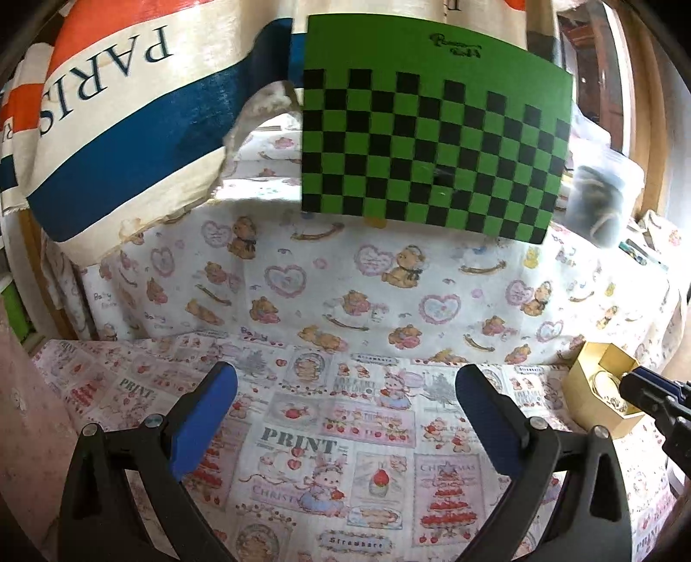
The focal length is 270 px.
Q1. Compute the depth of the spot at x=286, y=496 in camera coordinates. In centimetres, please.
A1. Around 12.9 cm

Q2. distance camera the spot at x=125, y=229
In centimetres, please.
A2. Around 17.1 cm

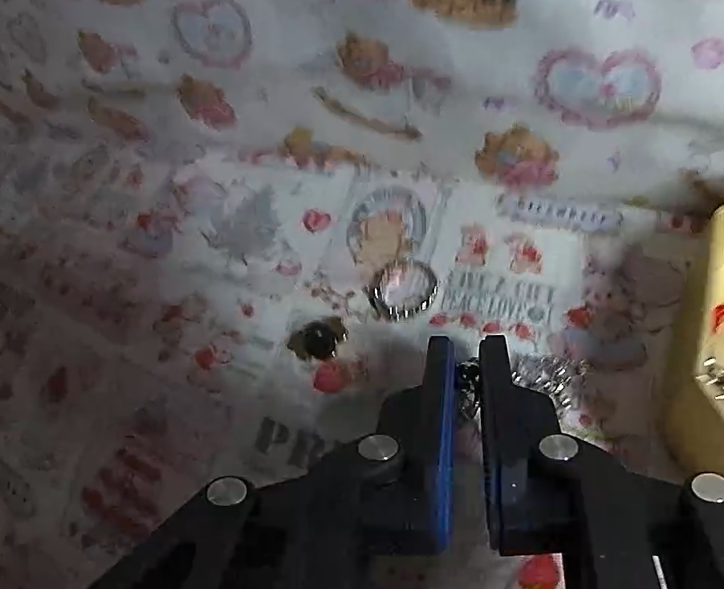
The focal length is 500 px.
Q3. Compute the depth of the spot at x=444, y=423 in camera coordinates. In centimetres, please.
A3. Around 8.9 cm

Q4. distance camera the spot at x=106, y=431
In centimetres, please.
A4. Around 15.6 cm

